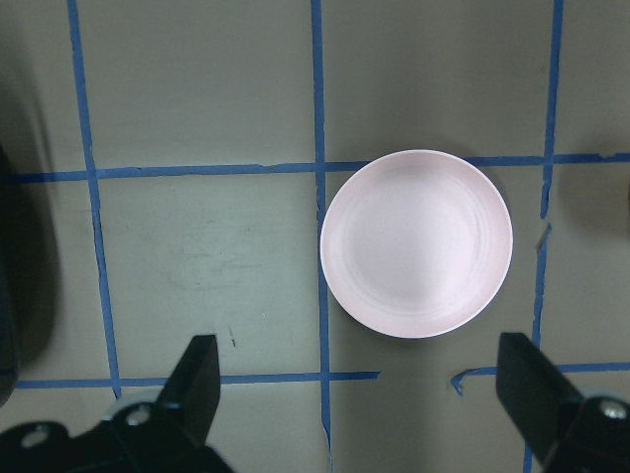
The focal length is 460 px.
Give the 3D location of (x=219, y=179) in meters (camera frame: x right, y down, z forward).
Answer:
(-0.100, -0.060, 0.488)

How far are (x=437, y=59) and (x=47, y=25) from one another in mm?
388

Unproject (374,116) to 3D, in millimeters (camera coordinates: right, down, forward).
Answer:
(61, -123, 474)

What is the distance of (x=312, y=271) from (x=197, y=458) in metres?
0.420

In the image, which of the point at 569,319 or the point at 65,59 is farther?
the point at 569,319

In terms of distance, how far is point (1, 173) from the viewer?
1.597 feet

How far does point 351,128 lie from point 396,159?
5.7 centimetres

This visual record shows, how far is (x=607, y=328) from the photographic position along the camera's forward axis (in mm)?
517

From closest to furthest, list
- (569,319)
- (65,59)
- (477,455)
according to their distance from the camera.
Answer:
(65,59) → (569,319) → (477,455)

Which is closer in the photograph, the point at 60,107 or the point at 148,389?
the point at 60,107

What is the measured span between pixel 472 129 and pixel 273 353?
0.324m

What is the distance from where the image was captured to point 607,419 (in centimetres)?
9.7

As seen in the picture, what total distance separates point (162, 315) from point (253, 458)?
0.202 metres

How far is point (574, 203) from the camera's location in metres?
0.490

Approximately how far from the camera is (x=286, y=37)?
0.460m

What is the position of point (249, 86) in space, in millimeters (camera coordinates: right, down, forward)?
(-66, -151, 470)

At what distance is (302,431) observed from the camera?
21.39 inches

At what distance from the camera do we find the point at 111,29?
0.459 m

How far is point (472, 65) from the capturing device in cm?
46.4

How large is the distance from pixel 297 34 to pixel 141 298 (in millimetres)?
324

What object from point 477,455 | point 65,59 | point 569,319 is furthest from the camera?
point 477,455

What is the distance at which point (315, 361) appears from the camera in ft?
1.727

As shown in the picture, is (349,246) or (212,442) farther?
(212,442)
